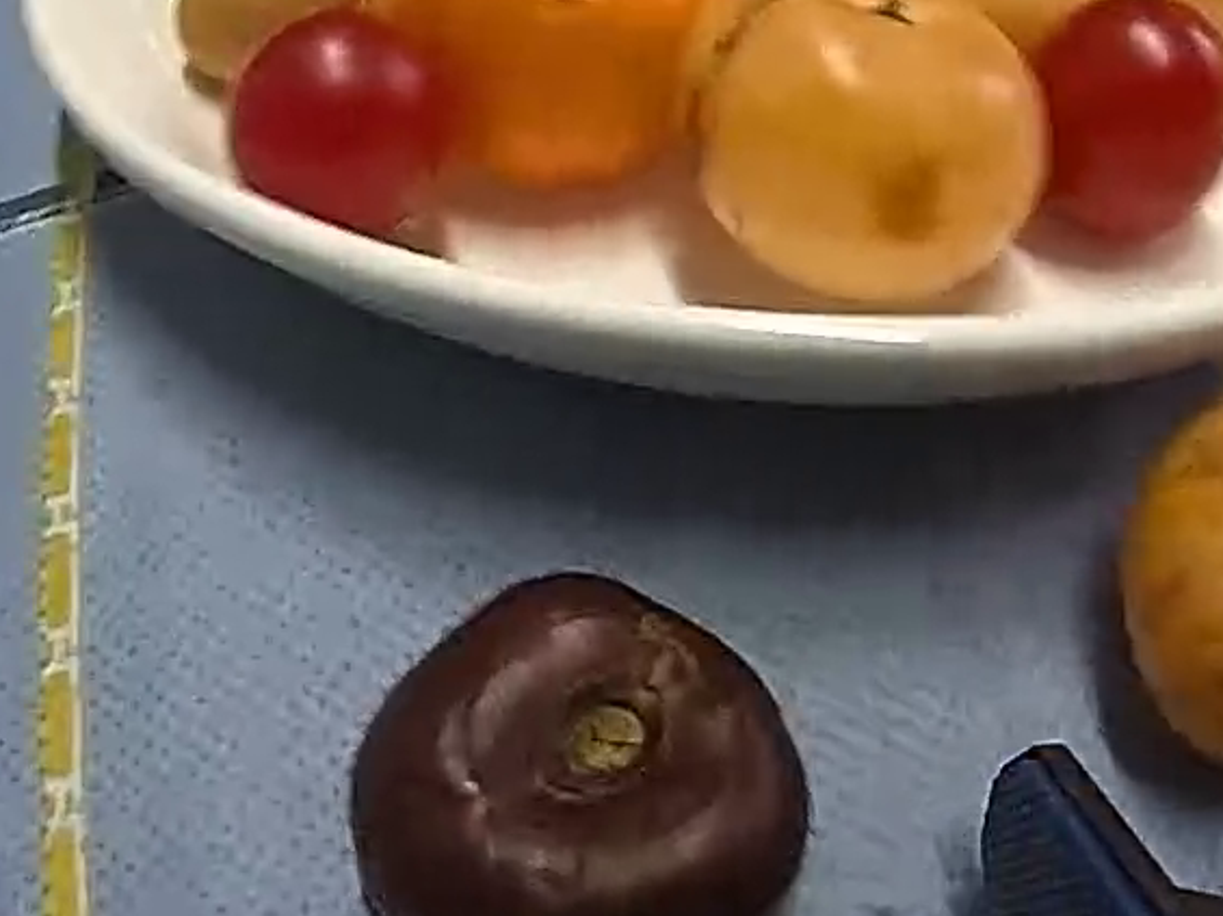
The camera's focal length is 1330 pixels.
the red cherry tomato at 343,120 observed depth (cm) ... 15.1
